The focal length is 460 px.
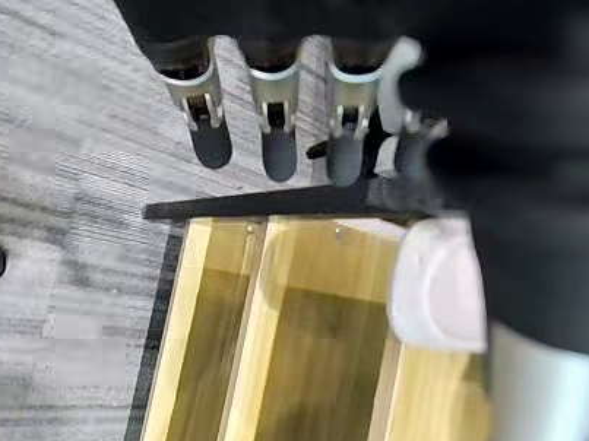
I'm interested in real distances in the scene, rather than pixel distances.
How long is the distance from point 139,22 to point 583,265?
0.080 meters

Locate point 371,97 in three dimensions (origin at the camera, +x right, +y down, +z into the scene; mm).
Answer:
(24, -37, 139)

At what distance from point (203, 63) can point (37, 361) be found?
0.572 meters

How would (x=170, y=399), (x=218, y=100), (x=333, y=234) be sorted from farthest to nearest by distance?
(x=170, y=399), (x=333, y=234), (x=218, y=100)

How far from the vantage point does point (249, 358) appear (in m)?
0.412

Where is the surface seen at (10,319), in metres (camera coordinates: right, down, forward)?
(-0.326, 0.117, 0.565)

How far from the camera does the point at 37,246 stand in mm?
580

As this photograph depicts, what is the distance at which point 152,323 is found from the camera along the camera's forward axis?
64.9cm

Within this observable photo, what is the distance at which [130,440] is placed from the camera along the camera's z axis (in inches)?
24.90

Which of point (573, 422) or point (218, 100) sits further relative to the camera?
point (218, 100)

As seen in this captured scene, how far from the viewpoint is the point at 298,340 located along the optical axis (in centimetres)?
43.7

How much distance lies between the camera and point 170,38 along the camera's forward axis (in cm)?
8.7

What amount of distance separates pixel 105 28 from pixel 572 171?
67.8 centimetres

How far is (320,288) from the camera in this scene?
0.447m

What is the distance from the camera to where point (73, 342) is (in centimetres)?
59.8

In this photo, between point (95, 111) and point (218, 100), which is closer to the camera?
point (218, 100)

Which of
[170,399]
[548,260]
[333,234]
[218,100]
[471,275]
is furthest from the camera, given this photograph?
[170,399]

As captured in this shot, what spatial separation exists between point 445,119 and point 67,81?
25.00 inches

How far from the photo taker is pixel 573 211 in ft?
0.144

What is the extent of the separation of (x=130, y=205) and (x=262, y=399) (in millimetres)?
339

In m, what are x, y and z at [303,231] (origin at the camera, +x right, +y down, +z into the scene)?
(0.009, 0.011, 0.432)

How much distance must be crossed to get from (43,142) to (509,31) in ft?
2.067

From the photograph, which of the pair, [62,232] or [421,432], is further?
[62,232]
